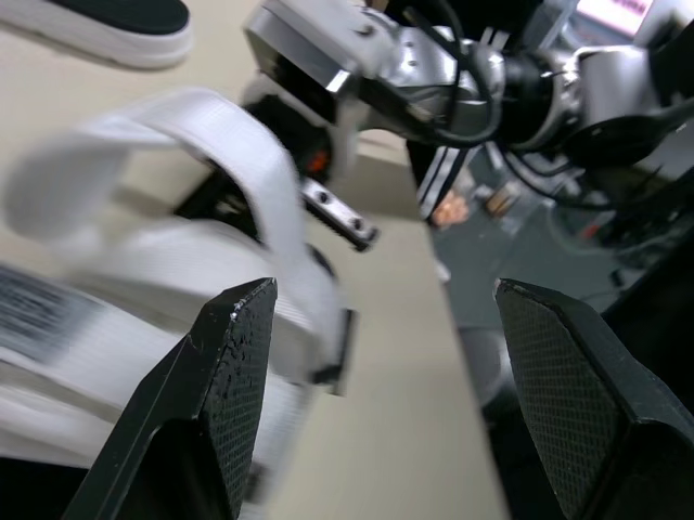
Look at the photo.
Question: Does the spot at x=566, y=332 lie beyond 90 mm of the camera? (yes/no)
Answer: no

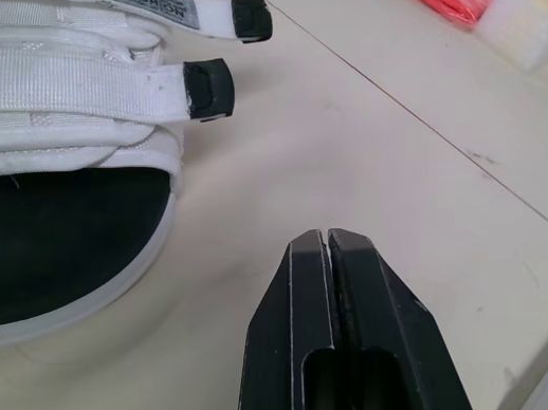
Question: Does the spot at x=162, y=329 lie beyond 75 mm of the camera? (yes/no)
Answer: yes

